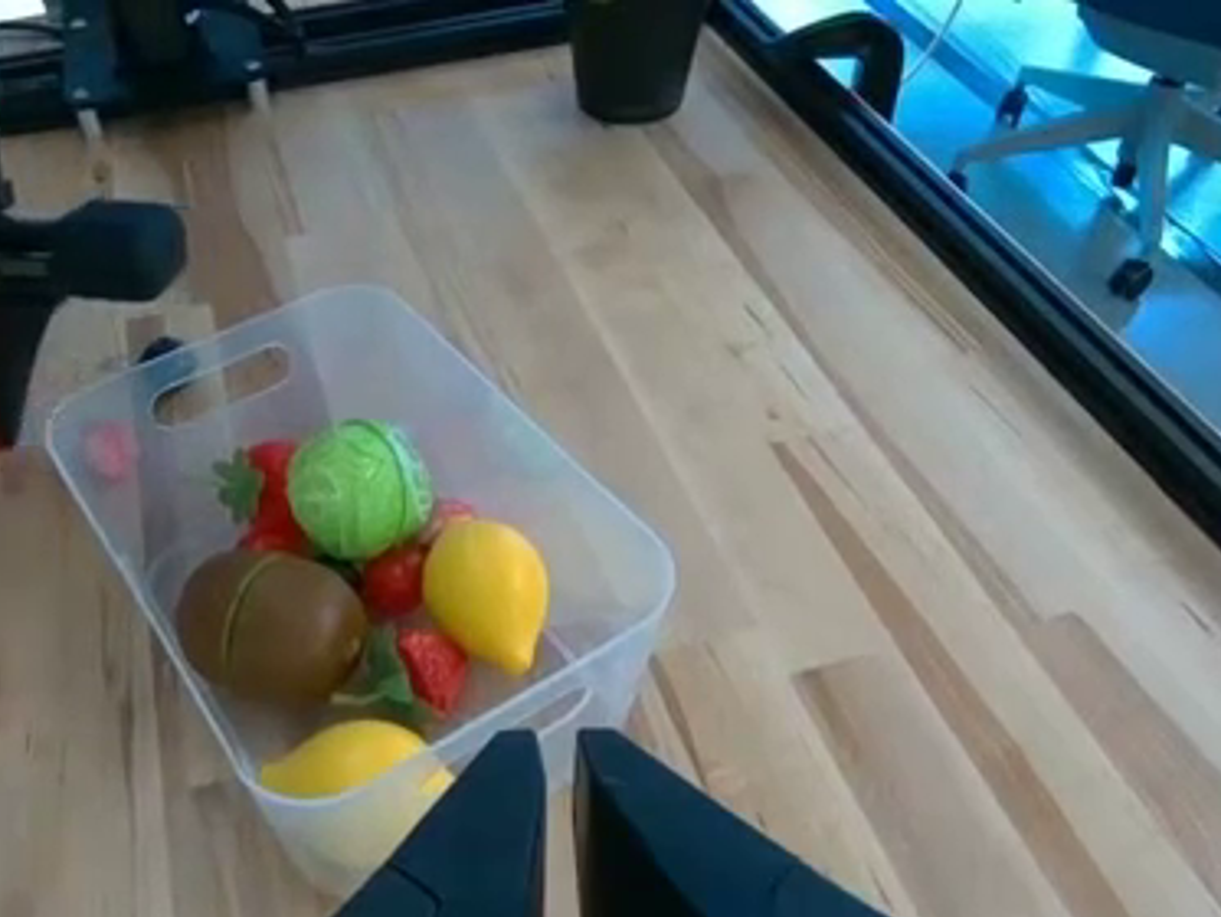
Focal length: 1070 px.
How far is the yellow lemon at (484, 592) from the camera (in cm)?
33.5
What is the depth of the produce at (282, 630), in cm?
37.2
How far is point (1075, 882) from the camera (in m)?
0.332
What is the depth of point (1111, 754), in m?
0.360
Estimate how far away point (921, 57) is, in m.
2.471
